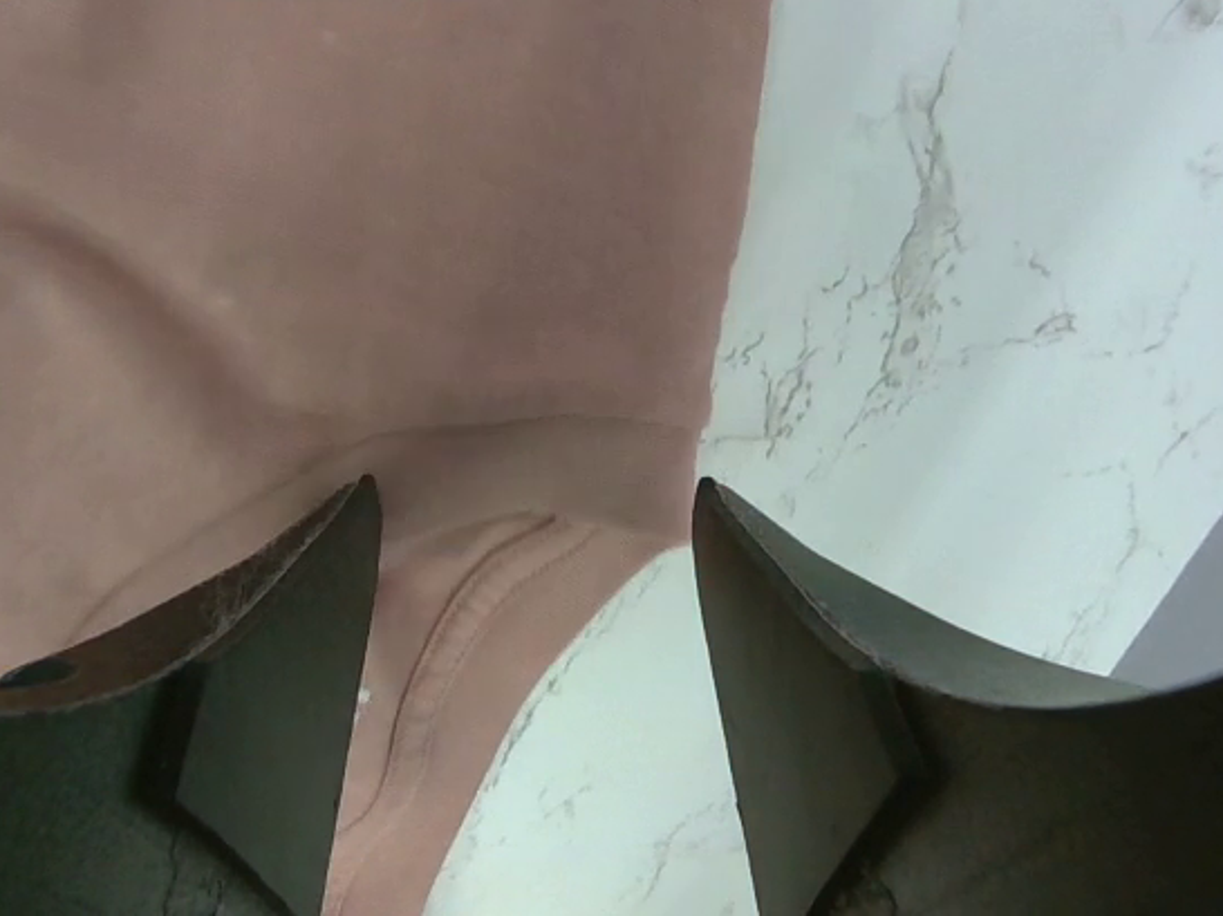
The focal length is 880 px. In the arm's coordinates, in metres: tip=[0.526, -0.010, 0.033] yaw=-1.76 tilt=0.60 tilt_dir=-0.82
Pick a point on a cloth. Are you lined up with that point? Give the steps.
Cloth: pixel (272, 171)
Where the gripper would land if lowered vertically: (500, 460)
Gap right in the picture ≈ -0.035 m
Gap up in the picture ≈ 0.055 m
Picture right, in the arm's axes = (cos(yaw), sin(yaw)) = (cos(-1.76), sin(-1.76)) = (-0.188, -0.982)
Picture up, in the arm's axes = (-sin(yaw), cos(yaw)) = (0.982, -0.188)
Move = gap right * picture right + gap up * picture up = -0.035 * (-0.188, -0.982) + 0.055 * (0.982, -0.188) = (0.061, 0.024) m
Target = tip + move = (0.526, -0.010) + (0.061, 0.024) = (0.587, 0.014) m
Length of the move = sqrt(0.061^2 + 0.024^2) = 0.066 m
Lined up (within 0.02 m)? 0.066 >= 0.02, so no
